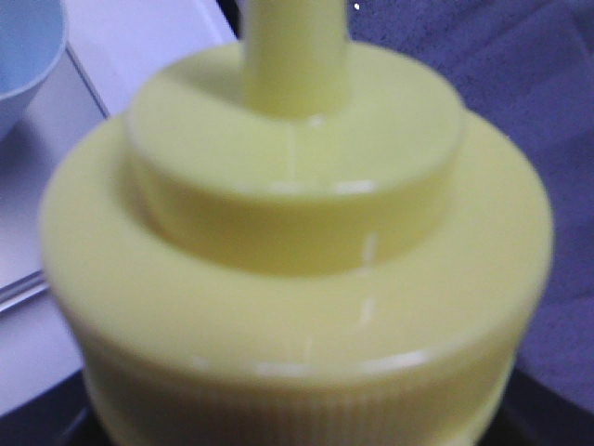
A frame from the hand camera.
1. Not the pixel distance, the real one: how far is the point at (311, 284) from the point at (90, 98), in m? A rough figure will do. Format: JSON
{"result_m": 0.22}
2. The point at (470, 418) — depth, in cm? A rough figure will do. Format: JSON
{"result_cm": 7}
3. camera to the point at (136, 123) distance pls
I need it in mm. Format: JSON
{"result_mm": 69}
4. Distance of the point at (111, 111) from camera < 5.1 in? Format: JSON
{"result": false}
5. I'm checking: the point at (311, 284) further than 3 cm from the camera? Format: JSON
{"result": true}
